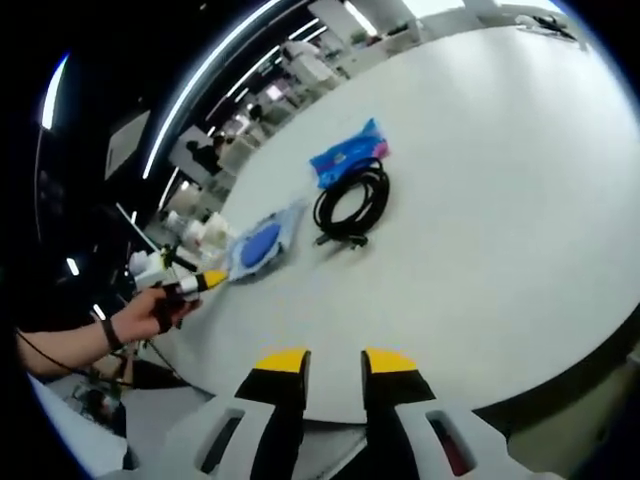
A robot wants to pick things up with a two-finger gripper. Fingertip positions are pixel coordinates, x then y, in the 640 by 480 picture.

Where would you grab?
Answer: [[358, 193], [399, 188]]

